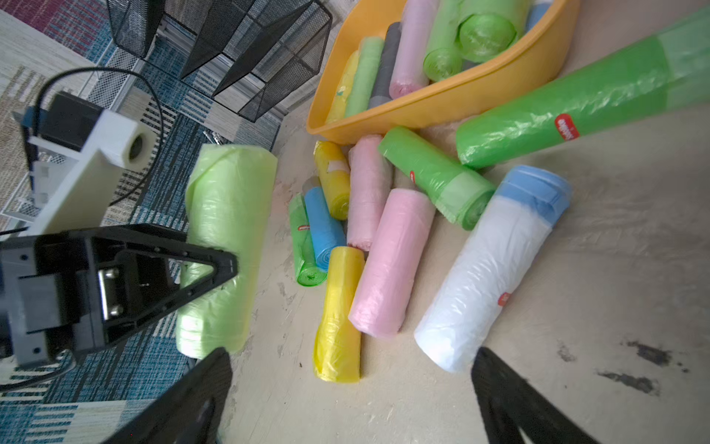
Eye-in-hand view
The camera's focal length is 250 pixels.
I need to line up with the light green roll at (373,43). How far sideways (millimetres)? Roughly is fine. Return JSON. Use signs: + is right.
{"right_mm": 32}
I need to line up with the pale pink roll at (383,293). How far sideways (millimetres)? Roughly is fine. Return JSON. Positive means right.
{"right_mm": 29}
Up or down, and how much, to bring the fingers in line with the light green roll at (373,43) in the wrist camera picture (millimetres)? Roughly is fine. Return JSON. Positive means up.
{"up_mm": 144}
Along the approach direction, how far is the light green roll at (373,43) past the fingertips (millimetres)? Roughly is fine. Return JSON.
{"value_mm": 398}
